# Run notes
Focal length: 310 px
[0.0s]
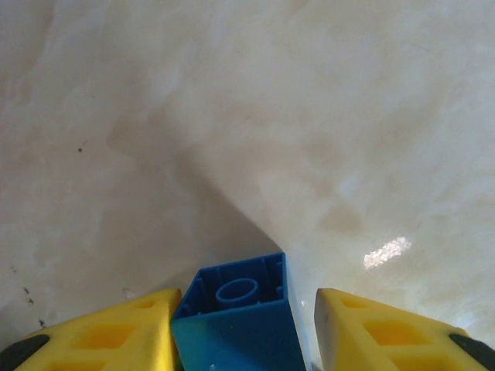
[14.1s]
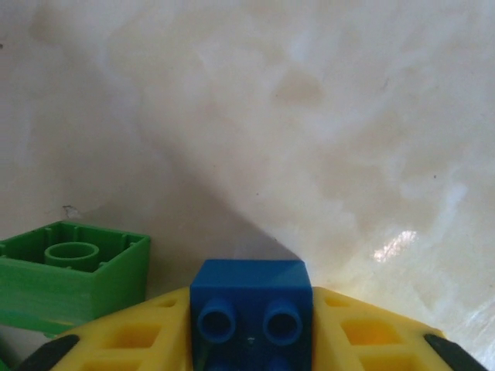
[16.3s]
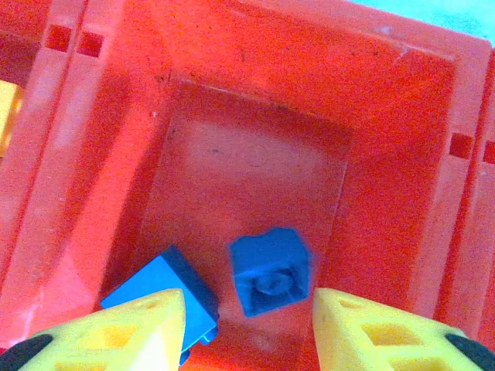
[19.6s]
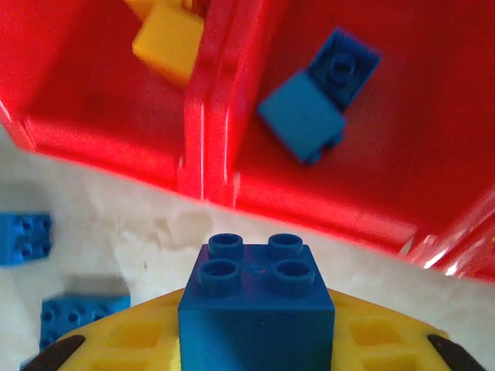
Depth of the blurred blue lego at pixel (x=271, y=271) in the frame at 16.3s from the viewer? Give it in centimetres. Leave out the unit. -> 13.4
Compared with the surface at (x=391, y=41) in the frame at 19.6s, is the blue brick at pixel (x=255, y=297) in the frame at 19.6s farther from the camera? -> no
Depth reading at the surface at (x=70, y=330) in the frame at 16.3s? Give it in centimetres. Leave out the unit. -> 6.5
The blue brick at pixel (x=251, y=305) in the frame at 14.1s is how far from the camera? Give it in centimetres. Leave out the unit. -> 7.6
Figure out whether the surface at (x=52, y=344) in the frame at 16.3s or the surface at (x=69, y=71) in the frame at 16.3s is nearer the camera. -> surface at (x=52, y=344) in the frame at 16.3s
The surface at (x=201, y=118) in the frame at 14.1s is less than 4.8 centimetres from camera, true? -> no
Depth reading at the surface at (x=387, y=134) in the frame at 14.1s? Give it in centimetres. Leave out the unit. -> 8.8
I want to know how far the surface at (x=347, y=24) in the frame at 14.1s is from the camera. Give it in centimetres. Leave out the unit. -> 8.5
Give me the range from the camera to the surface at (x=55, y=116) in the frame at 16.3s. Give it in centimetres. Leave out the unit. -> 8.3
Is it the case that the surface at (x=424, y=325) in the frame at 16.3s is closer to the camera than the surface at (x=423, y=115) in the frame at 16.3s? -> yes
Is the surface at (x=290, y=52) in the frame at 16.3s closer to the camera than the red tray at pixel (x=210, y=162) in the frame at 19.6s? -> yes
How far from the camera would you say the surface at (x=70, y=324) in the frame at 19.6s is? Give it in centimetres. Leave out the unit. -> 17.7
